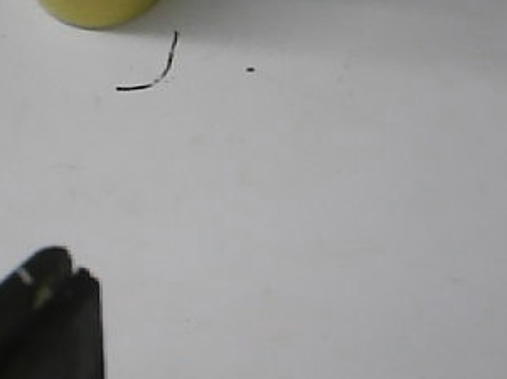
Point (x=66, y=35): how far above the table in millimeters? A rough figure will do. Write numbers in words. zero millimetres
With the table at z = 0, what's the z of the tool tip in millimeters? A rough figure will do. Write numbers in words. two hundred two millimetres
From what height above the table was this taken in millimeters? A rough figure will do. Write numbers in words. three hundred twenty millimetres
